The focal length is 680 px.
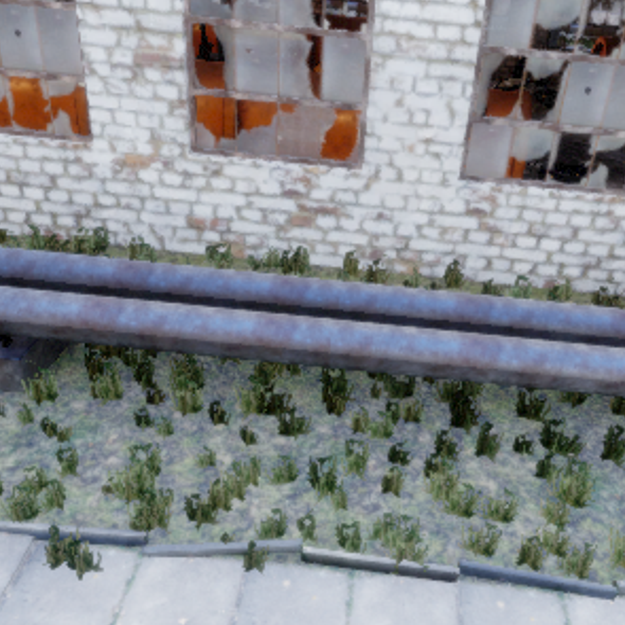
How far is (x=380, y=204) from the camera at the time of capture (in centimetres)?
1154

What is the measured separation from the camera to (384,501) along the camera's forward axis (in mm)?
7236

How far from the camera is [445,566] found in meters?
6.31

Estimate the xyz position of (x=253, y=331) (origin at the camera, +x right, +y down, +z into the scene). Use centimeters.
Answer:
(-64, 23, 791)

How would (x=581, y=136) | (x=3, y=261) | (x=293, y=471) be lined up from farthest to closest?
(x=581, y=136), (x=3, y=261), (x=293, y=471)

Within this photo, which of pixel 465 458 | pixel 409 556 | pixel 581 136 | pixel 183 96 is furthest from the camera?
pixel 581 136

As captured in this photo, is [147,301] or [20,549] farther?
[147,301]

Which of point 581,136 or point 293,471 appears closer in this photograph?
point 293,471

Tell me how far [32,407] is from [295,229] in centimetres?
532

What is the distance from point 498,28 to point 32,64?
121 ft

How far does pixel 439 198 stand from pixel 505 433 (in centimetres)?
462

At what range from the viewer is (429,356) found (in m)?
7.70

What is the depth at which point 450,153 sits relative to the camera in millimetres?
10955

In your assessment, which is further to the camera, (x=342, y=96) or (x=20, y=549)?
(x=342, y=96)

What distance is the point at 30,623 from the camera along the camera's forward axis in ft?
19.5

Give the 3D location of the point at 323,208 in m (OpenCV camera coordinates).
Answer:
(0.24, -1.78, 11.73)

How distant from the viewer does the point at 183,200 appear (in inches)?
473

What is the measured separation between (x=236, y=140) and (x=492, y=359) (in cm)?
864

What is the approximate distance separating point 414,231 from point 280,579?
6936 mm

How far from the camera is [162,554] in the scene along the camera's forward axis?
652 cm

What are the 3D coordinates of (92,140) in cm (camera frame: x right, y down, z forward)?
(-363, -288, 1190)

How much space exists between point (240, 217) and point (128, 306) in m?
4.30

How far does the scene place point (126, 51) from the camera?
10954mm
